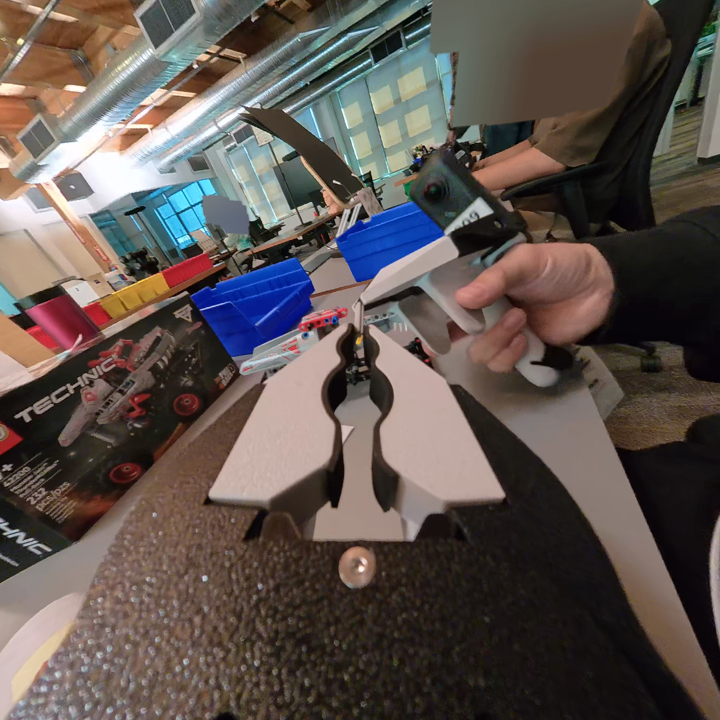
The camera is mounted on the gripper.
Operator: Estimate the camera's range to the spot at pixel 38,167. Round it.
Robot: 431 cm
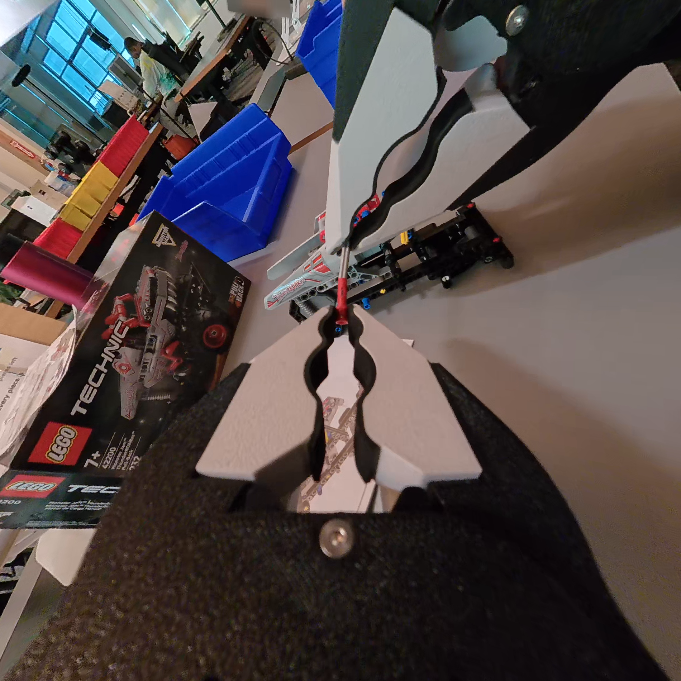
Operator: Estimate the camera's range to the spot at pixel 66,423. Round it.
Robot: 24 cm
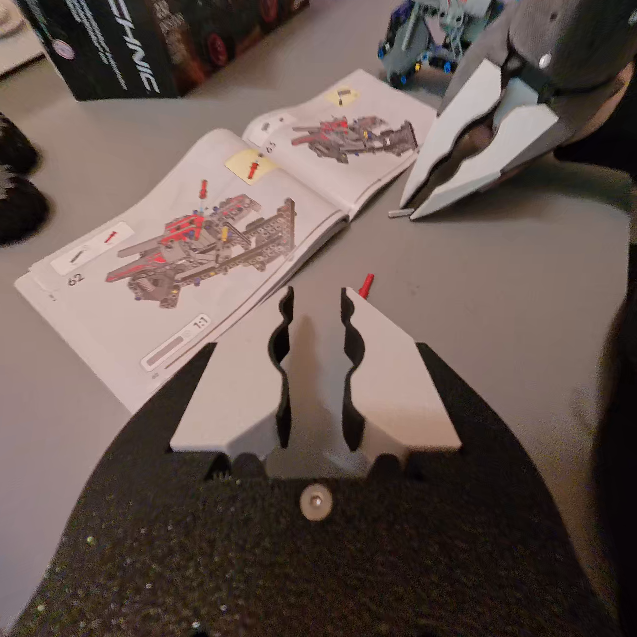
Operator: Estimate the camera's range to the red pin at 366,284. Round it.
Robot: 19 cm
